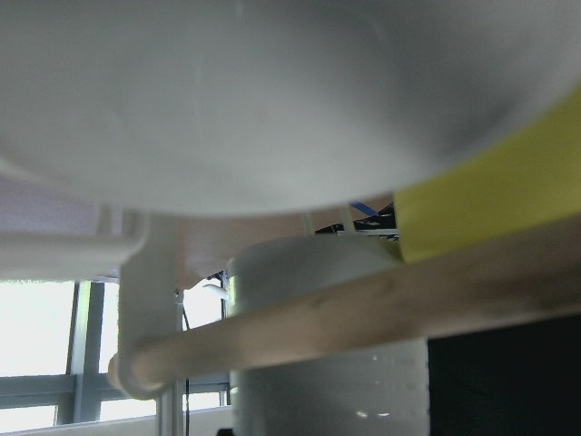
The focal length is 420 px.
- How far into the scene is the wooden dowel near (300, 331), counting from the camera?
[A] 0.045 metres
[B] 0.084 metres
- B
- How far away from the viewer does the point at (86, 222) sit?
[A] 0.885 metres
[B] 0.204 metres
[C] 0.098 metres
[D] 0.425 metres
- D
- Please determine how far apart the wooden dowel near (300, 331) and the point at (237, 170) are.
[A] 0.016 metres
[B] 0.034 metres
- B
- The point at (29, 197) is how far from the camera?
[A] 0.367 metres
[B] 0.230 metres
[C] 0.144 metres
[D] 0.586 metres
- A
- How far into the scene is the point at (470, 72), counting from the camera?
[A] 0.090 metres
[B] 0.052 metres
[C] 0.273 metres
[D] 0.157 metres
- A
